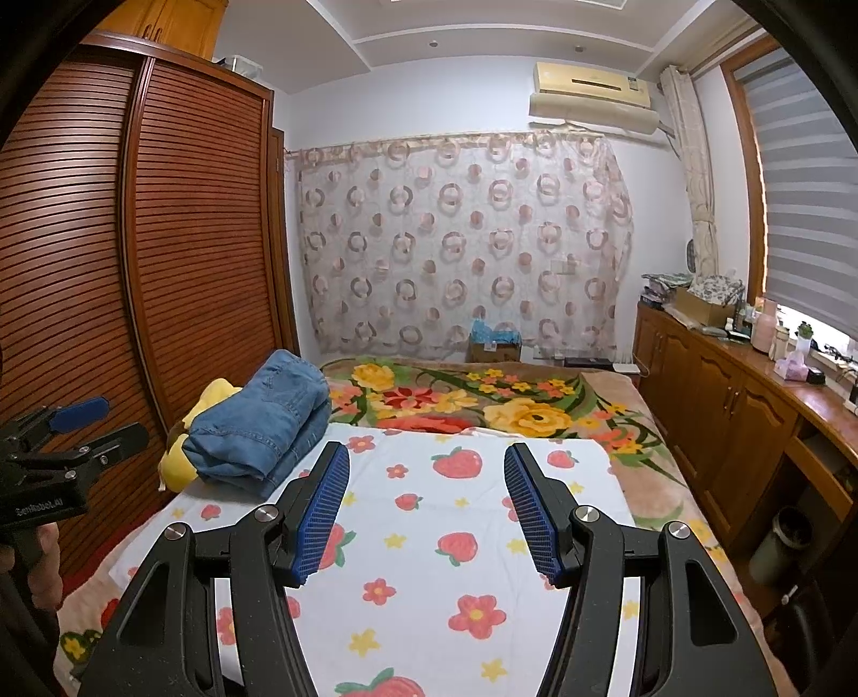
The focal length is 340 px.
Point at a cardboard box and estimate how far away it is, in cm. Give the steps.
Location: (508, 351)
Edge pixels: (467, 351), (520, 355)
Size in the image = √((520 - 467)² + (355 - 351)²) = 53 px
Real size ≈ 33.2 cm
Depth = focal length · real size / size in the image = 340 · 33.2 / 53 = 213.0 cm
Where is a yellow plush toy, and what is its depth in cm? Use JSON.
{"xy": [177, 473], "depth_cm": 57.2}
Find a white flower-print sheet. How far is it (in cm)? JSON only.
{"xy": [427, 596], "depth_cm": 27.5}
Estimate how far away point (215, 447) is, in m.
0.371
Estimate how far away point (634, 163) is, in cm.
161.2
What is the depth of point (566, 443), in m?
0.536
